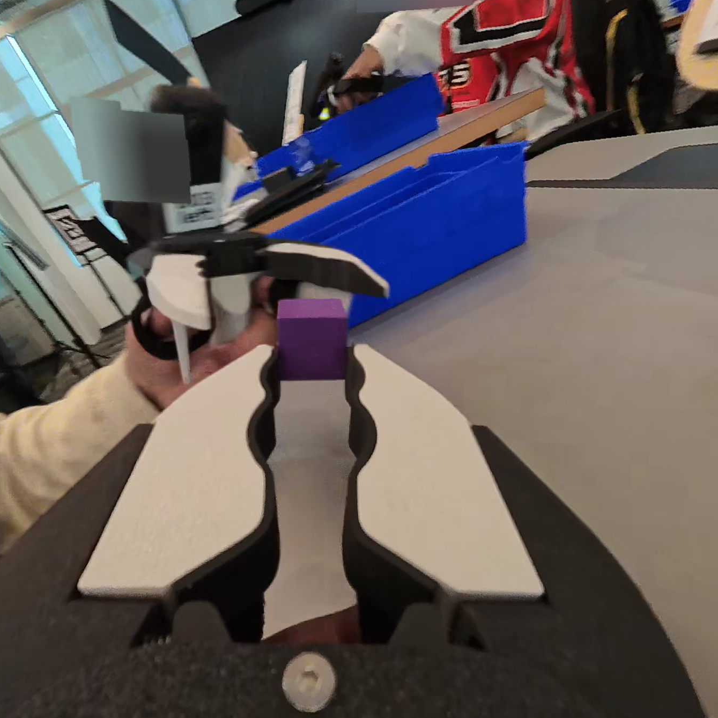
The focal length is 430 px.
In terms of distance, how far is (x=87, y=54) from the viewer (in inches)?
159.01

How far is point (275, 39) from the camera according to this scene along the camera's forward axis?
3.501m

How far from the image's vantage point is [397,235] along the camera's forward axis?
45.6 cm

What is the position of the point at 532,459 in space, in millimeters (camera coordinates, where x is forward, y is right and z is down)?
(248, 95, 58)

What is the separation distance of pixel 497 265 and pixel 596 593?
1.532 ft

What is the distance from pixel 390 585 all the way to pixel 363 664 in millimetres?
20

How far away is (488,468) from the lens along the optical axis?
0.280ft

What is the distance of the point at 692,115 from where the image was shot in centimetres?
234.8

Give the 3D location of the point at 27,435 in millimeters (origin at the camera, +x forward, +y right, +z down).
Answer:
(359, -301, 71)

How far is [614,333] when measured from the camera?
1.054 ft

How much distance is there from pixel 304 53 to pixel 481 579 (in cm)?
432.1

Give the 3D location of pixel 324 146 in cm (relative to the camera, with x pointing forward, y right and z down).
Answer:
(88.9, -7.5, -41.8)

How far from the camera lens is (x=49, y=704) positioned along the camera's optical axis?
0.137 ft

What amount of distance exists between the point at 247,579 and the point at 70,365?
472.5cm

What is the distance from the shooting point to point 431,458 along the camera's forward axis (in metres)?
0.087

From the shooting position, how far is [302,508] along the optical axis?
0.272 meters
